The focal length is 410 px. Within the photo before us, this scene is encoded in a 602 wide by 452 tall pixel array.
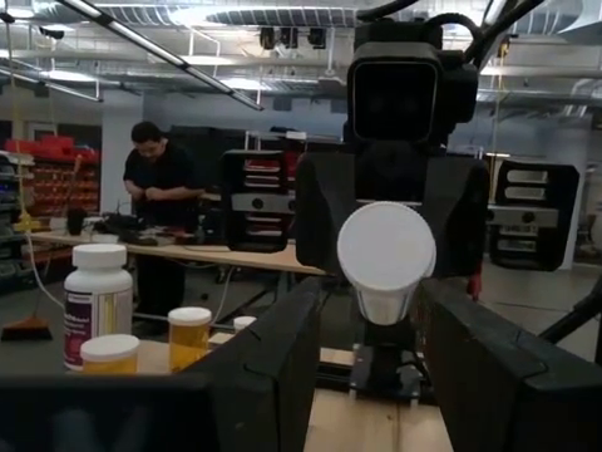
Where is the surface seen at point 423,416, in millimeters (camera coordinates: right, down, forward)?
(207, 321, 663)

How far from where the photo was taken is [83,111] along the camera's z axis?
5.35 meters

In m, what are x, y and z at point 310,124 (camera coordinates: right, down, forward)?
(0.132, -1.284, 5.197)

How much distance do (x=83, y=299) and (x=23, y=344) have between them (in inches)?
118.25

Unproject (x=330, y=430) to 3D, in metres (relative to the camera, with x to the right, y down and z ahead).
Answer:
(0.046, 0.313, 0.616)

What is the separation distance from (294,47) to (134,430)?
4747 millimetres

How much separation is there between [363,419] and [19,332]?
3.19 m

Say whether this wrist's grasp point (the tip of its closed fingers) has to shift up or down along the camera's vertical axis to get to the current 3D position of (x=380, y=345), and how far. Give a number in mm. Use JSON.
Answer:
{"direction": "down", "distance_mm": 199}

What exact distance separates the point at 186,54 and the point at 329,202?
525.6cm

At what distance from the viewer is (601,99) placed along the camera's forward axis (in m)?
4.34

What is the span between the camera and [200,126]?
5.43m

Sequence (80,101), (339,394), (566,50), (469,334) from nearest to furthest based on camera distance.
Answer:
1. (469,334)
2. (339,394)
3. (566,50)
4. (80,101)

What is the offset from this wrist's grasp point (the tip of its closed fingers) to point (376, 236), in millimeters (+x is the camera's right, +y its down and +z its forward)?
(1, -17, 5)

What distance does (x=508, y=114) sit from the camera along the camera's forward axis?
15.913ft

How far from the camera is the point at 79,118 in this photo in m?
5.33

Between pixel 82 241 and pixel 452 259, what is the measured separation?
2701 mm

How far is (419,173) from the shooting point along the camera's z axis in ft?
0.69

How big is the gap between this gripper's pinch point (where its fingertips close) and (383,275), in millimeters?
7

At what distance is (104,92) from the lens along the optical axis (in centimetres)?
549.1

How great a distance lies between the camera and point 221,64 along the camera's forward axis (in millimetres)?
4946

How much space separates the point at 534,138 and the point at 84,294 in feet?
17.98

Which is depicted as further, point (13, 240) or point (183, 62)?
point (183, 62)

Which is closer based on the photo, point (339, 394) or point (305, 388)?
point (305, 388)

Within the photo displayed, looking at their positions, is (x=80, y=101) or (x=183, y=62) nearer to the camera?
(x=183, y=62)

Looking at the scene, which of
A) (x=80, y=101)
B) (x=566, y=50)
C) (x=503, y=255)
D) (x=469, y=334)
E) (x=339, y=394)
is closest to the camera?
(x=469, y=334)

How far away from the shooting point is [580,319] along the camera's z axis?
25.02 inches

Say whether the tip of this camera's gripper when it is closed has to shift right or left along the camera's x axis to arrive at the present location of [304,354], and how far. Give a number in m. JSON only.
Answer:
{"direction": "left", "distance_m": 0.020}
